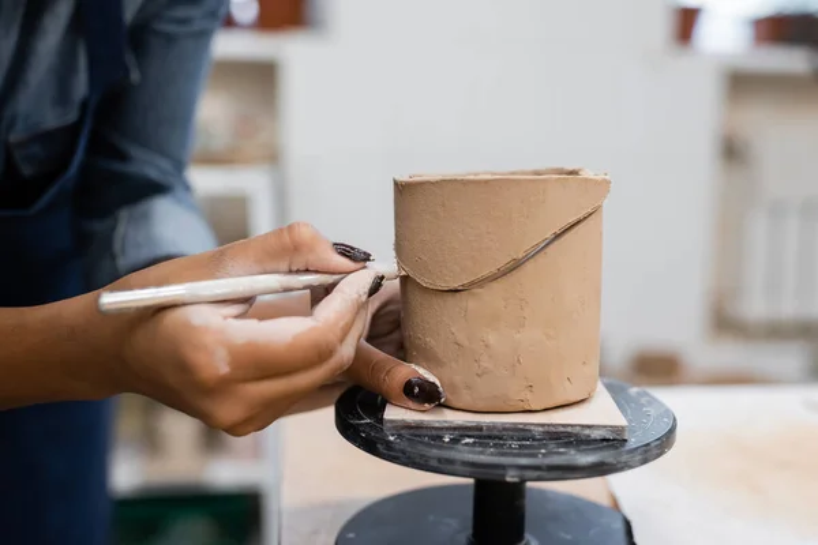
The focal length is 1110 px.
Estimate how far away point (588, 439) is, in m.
0.53
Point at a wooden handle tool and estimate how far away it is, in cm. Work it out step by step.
Location: (225, 290)
Edge pixels: (97, 304), (397, 269)
Span in pixels = √((397 - 97)² + (304 - 269)²) = 302 px
Actual span ≈ 13.1 cm
Distance = focal length · actual span / span in pixels = 1110 · 13.1 / 302 = 48.1 cm
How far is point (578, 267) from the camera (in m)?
0.55
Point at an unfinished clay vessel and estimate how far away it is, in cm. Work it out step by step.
Location: (511, 308)
Edge pixels: (484, 175), (522, 409)
Span in pixels = √((522 - 484)² + (409 - 175)²) = 237 px
Actual span ≈ 11.8 cm
Distance = focal length · actual span / span in pixels = 1110 · 11.8 / 237 = 55.3 cm
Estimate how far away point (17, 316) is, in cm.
53.4
